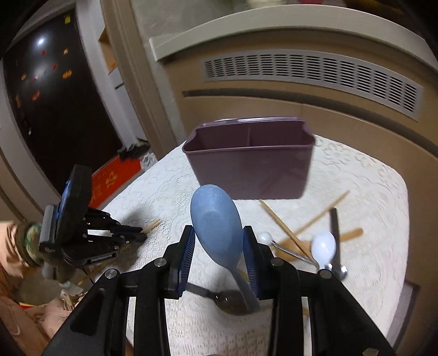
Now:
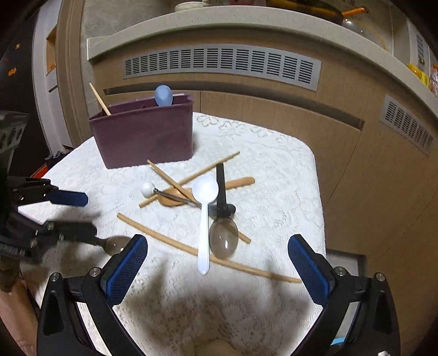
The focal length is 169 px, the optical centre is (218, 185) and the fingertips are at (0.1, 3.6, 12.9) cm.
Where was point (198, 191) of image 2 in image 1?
[318, 248]
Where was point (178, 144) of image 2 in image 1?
[294, 182]
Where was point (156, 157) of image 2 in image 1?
[265, 192]
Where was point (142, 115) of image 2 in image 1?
[253, 153]
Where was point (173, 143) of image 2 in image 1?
[288, 181]
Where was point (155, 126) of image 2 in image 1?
[268, 165]
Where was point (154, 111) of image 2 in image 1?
[269, 151]
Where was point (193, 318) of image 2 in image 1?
out of view
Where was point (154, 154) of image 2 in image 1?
[264, 189]
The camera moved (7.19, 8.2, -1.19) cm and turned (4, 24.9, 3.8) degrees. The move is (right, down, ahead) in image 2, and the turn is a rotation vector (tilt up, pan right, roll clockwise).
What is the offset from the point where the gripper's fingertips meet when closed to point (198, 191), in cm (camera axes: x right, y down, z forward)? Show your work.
Same point in image 1: (318, 248)
Lens distortion: too large to triangulate
Depth by eye ≈ 23.4 cm
Right of the camera = (x − centre x) × depth ÷ focal length = (198 − 218) × 23.4 ÷ 169 = -2.8 cm
Down from the camera = (y − centre y) × depth ÷ focal length = (191 − 185) × 23.4 ÷ 169 = 0.8 cm
Offset = (right, down, depth) − fingertips = (-2.8, 0.8, 23.4) − (0.1, 3.6, 12.9) = (-2.9, -2.8, 10.5) cm
If I closed now, would that point be between the fingertips? no
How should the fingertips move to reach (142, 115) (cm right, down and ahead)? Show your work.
Same point in image 1: (253, 153)
Lens distortion: too large to triangulate
Depth by eye ≈ 22.5 cm
Right of the camera ≈ -11.7 cm
Down from the camera ≈ -10.9 cm
Offset = (right, down, depth) − fingertips = (-11.7, -10.9, 22.5) − (0.1, 3.6, 12.9) = (-11.8, -14.5, 9.6) cm
If I closed now, would that point be between the fingertips? no
